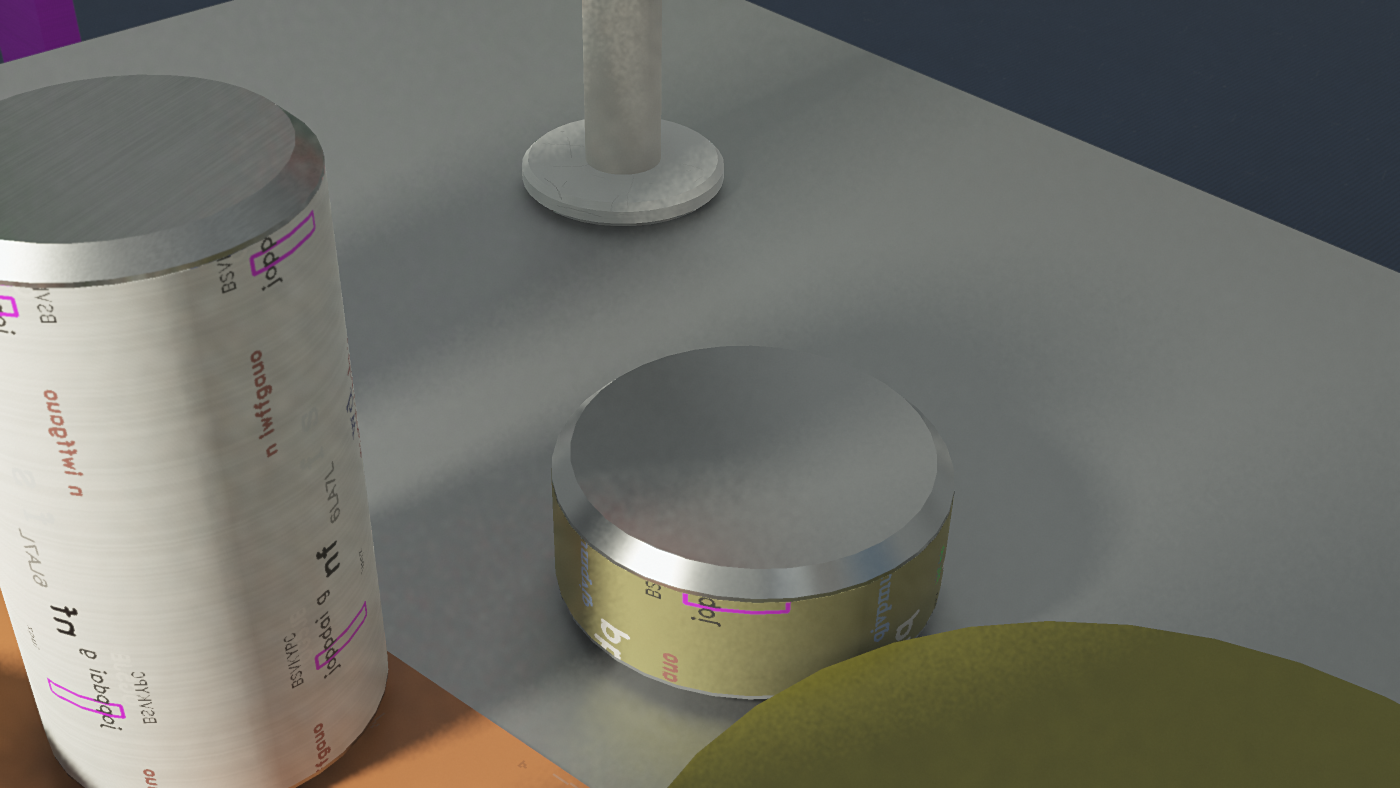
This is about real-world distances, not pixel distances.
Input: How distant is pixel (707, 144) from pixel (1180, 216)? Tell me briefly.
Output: Close to 14.9 cm.
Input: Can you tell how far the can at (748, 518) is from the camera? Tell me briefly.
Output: Around 32.0 cm.
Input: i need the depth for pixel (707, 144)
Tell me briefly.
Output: It's 51.3 cm away.
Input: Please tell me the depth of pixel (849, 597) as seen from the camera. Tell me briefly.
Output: It's roughly 31.2 cm from the lens.
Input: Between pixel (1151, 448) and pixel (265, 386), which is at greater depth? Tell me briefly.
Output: Farther: pixel (1151, 448)
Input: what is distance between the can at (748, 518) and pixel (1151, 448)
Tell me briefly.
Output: About 13.0 cm, straight-line.
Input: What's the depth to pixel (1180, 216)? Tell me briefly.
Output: Roughly 49.7 cm from the viewpoint.
